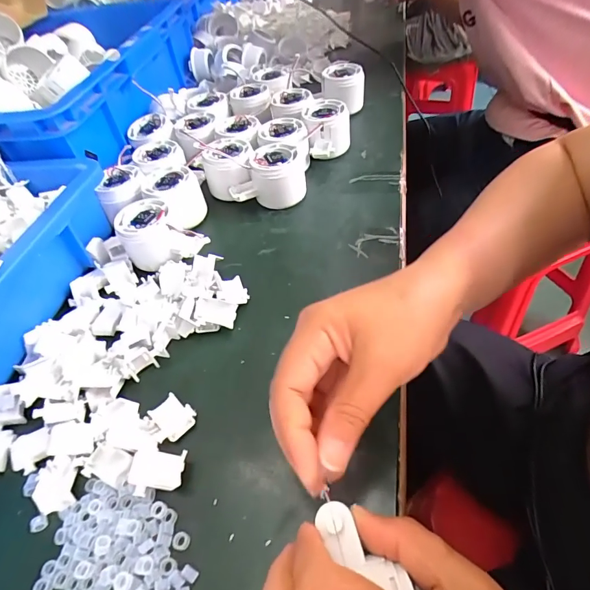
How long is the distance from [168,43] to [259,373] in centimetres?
54.3

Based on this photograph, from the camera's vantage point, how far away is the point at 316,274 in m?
0.38

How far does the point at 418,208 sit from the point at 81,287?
756mm

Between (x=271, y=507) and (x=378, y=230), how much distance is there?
267 mm

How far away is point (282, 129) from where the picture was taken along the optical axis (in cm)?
46.3

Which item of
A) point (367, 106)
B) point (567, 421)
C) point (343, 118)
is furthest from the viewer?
point (367, 106)

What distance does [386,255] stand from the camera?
37.3 cm

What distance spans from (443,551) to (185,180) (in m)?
0.38

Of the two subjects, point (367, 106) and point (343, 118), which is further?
point (367, 106)

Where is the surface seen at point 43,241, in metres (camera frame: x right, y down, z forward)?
(-0.221, -0.047, 0.347)

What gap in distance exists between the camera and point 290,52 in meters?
0.72

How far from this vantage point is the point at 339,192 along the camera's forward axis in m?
0.45

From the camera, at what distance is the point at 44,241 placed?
0.35m

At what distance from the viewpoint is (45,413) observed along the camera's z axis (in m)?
0.27

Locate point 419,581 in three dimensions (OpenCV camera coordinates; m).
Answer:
(0.053, 0.122, 0.168)

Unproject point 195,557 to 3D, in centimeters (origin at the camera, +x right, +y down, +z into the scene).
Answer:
(-5.8, 15.2, 23.0)

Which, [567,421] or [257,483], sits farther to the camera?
[567,421]

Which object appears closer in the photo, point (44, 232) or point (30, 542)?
point (30, 542)

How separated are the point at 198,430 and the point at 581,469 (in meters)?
0.34

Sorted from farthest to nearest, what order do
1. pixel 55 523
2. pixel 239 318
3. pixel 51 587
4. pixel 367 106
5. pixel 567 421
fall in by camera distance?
pixel 367 106
pixel 567 421
pixel 239 318
pixel 55 523
pixel 51 587

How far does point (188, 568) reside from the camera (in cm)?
22.4

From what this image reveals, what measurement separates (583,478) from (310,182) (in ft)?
1.32

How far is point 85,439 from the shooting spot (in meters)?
0.28
